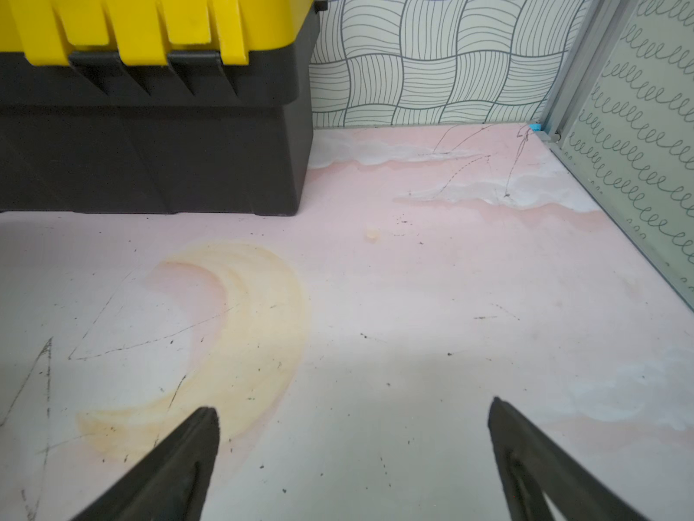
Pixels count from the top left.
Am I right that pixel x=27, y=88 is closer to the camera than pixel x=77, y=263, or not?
Yes.

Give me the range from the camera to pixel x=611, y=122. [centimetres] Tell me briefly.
Roughly 33 cm.

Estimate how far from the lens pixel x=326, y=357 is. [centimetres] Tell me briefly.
19 cm or so.

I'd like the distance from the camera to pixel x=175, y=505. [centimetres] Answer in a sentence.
It's 8 cm away.

